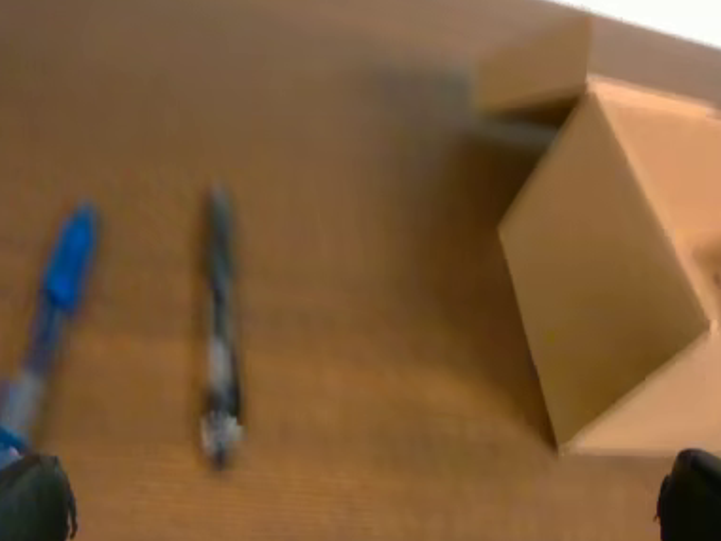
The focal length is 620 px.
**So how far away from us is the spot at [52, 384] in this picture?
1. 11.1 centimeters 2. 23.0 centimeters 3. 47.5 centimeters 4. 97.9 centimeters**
2

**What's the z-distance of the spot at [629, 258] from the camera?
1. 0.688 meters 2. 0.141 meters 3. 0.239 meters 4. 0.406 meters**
3

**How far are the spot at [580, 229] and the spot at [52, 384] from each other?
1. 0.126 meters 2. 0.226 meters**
2

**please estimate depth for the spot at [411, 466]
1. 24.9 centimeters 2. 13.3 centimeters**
1

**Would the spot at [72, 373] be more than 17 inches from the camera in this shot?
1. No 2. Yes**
1

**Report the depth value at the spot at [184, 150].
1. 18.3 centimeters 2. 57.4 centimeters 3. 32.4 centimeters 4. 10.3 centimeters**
3

